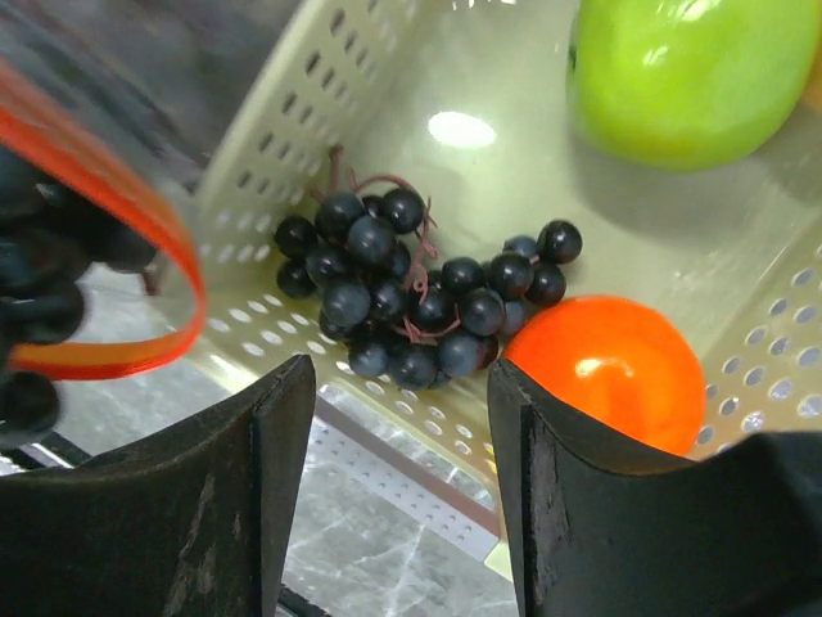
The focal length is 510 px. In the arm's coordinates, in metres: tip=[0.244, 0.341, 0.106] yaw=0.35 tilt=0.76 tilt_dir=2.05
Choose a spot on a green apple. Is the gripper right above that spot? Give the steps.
Green apple: pixel (687, 71)
Going straight down, the gripper lands at: (428, 330)
Gap right in the picture ≈ 0.082 m
Gap up in the picture ≈ 0.087 m
Picture right, in the arm's axes = (cos(yaw), sin(yaw)) = (cos(0.35), sin(0.35)) = (0.939, 0.343)
Picture up, in the arm's axes = (-sin(yaw), cos(yaw)) = (-0.343, 0.939)
Move = gap right * picture right + gap up * picture up = 0.082 * (0.939, 0.343) + 0.087 * (-0.343, 0.939) = (0.047, 0.110) m
New position = tip + move = (0.244, 0.341) + (0.047, 0.110) = (0.291, 0.451) m
Distance to move = sqrt(0.047^2 + 0.110^2) = 0.120 m
Lined up (within 0.02 m)? 0.120 >= 0.02, so no
